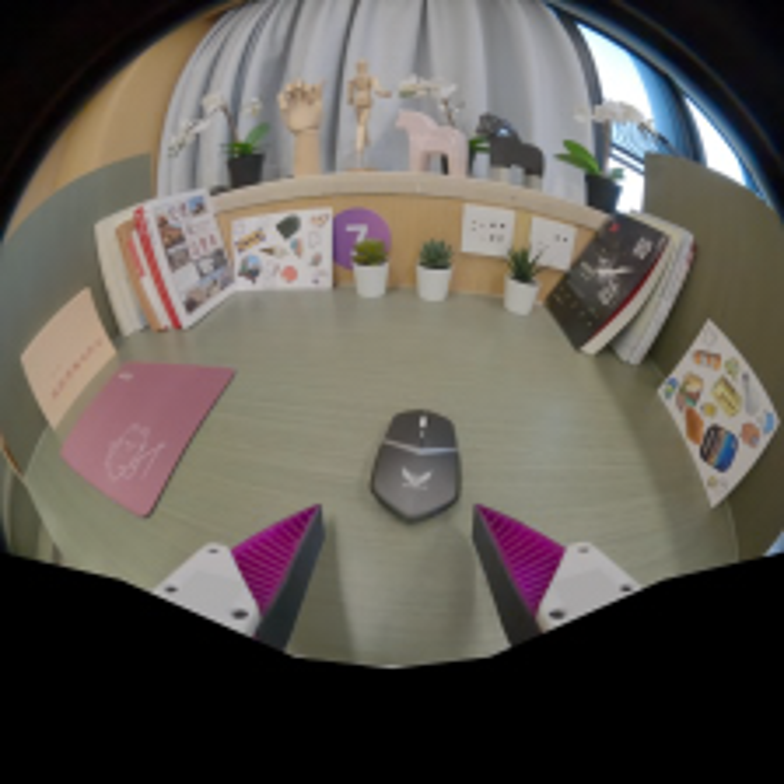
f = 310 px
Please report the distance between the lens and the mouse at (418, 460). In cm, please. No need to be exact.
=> Approximately 21cm.
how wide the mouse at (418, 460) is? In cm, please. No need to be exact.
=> Around 6cm, I'd say.
